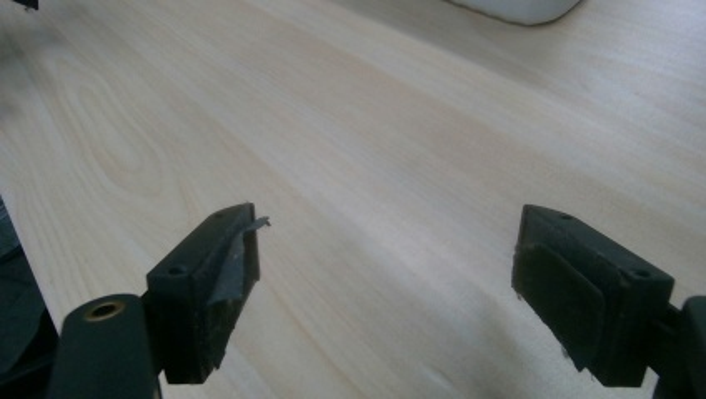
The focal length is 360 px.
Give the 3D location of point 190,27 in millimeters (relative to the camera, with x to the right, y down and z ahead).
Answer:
(-113, -121, 252)

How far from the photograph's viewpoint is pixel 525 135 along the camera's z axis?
0.16m

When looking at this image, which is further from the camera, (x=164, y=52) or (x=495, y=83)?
(x=164, y=52)

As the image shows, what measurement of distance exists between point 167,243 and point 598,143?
0.19m

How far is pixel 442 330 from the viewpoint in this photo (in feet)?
0.41

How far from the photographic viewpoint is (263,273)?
0.478 feet

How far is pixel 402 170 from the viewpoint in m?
0.16

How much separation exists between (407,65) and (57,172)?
0.20 m

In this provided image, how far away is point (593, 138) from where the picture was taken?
0.498ft

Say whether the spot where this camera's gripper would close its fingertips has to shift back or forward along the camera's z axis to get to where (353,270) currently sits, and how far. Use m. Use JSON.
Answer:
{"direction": "forward", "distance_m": 0.028}

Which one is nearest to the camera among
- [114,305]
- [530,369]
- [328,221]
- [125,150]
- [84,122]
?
[114,305]

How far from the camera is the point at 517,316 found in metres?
0.12

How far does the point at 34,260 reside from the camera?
0.17m

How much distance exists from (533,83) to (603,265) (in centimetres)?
13.1

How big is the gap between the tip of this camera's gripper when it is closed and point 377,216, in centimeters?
3.8

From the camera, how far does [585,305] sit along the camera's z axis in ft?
0.23

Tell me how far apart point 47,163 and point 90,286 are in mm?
96

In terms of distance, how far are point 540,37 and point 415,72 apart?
67mm

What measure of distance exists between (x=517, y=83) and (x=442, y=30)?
5.7 centimetres

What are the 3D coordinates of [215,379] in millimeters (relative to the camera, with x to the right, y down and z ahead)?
(-48, 64, 127)

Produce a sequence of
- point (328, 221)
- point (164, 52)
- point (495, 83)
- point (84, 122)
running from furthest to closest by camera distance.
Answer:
point (164, 52)
point (84, 122)
point (495, 83)
point (328, 221)

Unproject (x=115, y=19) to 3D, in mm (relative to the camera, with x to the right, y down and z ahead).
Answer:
(-183, -140, 278)

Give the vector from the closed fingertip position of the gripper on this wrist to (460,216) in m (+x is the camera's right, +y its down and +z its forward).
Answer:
(0.034, 0.001, 0.032)

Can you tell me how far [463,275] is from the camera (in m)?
0.13

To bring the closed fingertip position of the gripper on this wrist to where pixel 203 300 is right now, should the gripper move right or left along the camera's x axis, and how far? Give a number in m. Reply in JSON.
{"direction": "left", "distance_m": 0.037}

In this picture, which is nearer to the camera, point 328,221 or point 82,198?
point 328,221

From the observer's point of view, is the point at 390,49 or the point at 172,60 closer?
the point at 390,49
